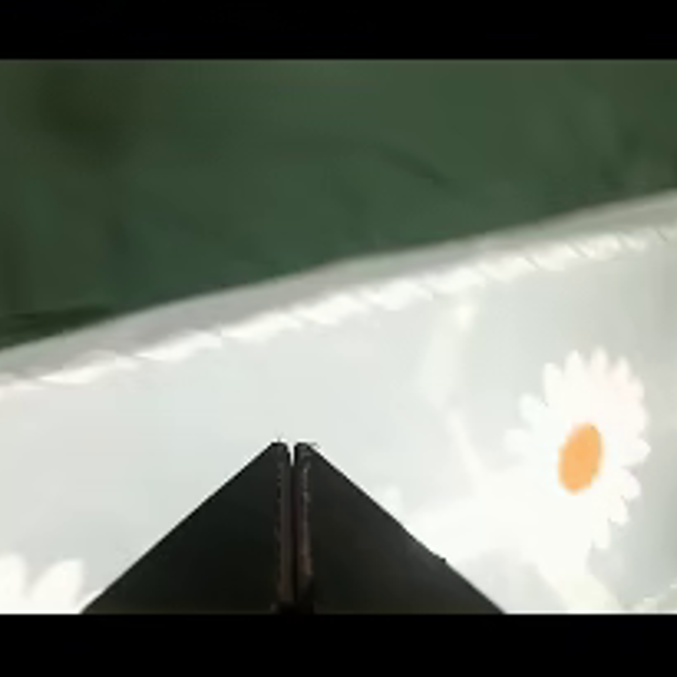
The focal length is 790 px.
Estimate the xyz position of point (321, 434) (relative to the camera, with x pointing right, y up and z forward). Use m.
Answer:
(-0.007, -0.040, 0.332)

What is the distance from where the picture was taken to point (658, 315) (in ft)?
1.535

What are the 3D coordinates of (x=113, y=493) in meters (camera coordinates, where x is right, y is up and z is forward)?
(-0.080, -0.056, 0.280)

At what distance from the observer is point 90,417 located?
0.272 m

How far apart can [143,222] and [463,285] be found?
160 mm

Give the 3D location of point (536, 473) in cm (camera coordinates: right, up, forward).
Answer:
(10.3, -7.1, 41.7)

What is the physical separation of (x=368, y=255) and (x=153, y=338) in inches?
4.02

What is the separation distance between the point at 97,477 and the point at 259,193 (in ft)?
0.398

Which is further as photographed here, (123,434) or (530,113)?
(530,113)

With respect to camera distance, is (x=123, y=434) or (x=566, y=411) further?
(x=566, y=411)

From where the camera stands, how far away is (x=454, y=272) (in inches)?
14.50

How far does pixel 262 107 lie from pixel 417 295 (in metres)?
0.109

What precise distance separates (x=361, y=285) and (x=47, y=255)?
0.433 ft

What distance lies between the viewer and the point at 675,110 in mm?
456

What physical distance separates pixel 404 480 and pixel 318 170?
0.473ft

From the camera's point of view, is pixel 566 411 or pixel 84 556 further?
pixel 566 411

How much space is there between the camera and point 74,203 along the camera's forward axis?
0.859ft

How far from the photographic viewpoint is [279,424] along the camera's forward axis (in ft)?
1.047

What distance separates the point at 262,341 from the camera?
311 mm

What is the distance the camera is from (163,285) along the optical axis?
28.4cm

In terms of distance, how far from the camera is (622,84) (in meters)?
0.426
